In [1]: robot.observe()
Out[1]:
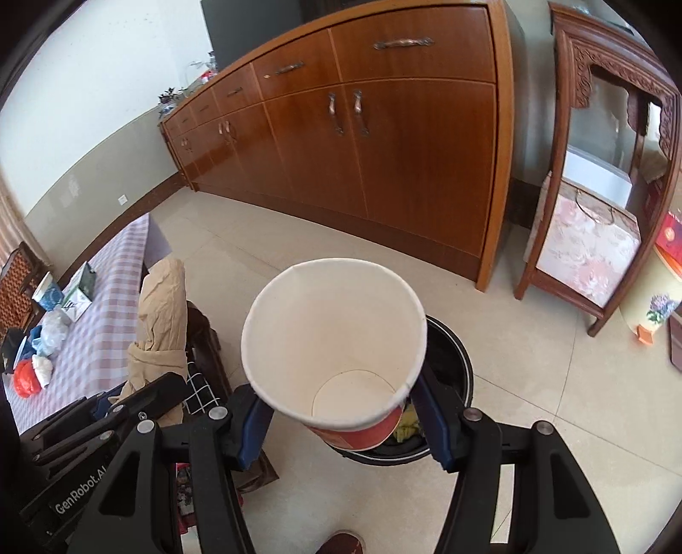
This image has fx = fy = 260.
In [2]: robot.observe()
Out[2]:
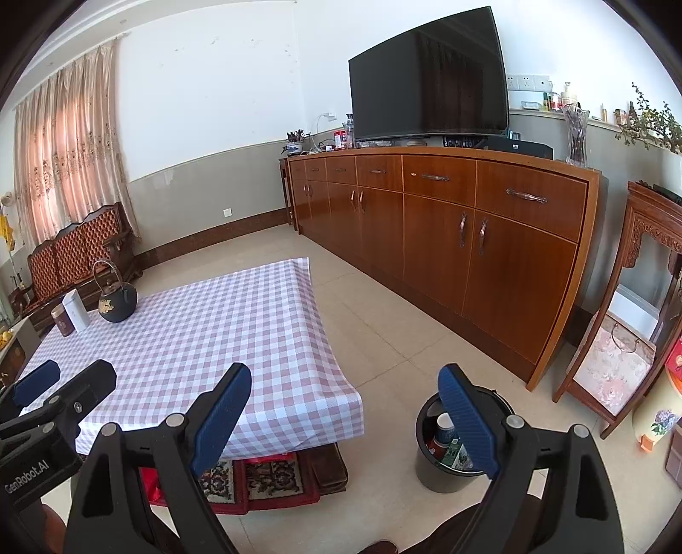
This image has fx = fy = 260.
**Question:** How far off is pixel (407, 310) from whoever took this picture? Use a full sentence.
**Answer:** Measured from the camera, pixel (407, 310) is 1260 millimeters away.

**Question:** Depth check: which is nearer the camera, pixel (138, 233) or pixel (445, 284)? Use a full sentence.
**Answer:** From the camera's viewpoint, the closer of pixel (138, 233) and pixel (445, 284) is pixel (445, 284).

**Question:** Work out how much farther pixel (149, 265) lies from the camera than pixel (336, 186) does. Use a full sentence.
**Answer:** From the camera, pixel (149, 265) is more distant than pixel (336, 186) by 742 millimeters.

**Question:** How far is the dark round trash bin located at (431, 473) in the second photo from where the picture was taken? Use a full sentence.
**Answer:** The camera is separated from the dark round trash bin located at (431, 473) in the second photo by 490 millimeters.

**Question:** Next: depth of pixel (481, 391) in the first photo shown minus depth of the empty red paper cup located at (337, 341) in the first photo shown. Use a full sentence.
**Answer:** Behind the empty red paper cup located at (337, 341) in the first photo shown, at a greater camera distance, sits pixel (481, 391) in the first photo shown, by 378 millimeters.

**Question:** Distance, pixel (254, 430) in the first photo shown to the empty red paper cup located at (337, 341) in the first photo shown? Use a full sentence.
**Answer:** distance from pixel (254, 430) in the first photo shown to the empty red paper cup located at (337, 341) in the first photo shown is roughly 66 millimeters

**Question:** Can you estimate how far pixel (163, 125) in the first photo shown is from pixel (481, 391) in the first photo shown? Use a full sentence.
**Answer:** The estimated distance from pixel (163, 125) in the first photo shown to pixel (481, 391) in the first photo shown is 2547 millimeters.

